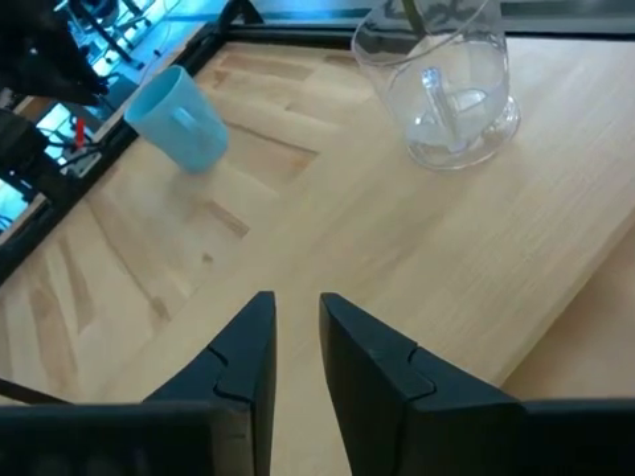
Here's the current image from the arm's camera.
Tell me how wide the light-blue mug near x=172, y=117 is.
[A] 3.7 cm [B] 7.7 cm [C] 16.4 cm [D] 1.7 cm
[B] 7.7 cm

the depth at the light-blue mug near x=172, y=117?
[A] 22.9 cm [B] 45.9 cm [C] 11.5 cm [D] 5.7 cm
[B] 45.9 cm

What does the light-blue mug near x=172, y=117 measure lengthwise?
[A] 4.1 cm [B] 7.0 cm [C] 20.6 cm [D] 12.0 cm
[D] 12.0 cm

